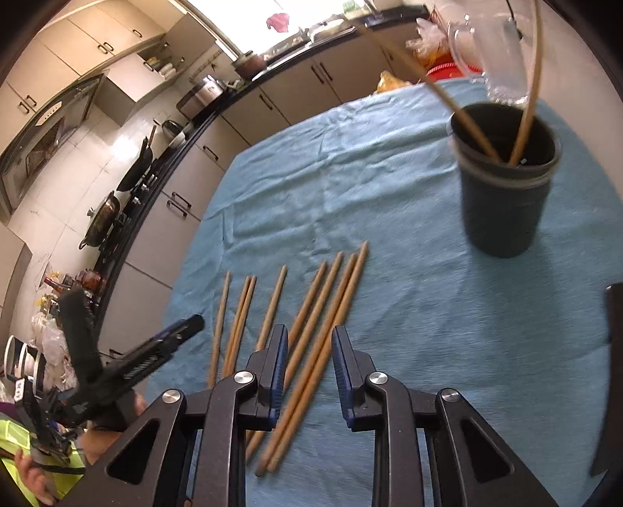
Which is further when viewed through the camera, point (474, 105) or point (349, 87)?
point (349, 87)

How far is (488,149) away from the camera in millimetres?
116

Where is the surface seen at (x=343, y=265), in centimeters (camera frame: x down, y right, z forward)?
(-0.5, 3.6, 23.5)

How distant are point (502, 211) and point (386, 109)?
1.062 feet

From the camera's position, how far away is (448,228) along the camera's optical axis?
7.50 inches

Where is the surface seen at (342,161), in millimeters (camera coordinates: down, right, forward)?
(-155, 52, 314)

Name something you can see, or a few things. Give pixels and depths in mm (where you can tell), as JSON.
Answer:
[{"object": "dark cup", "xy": [506, 187]}, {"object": "blue cloth", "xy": [389, 194], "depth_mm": 244}, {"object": "clear glass mug", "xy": [490, 46]}]

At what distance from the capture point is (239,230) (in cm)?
37.0

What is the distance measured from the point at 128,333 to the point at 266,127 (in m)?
1.446

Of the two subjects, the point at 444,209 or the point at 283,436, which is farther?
the point at 444,209

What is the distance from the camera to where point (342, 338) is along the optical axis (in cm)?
10.5

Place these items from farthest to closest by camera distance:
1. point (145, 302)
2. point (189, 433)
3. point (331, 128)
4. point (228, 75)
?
1. point (228, 75)
2. point (145, 302)
3. point (331, 128)
4. point (189, 433)

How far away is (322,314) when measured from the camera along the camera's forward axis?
222 millimetres

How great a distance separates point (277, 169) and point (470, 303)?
0.374 meters

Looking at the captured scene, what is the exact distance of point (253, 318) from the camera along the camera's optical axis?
266 millimetres

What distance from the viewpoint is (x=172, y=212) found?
1.009 meters

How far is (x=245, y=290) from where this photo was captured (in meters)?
0.291

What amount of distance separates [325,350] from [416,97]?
1.392ft
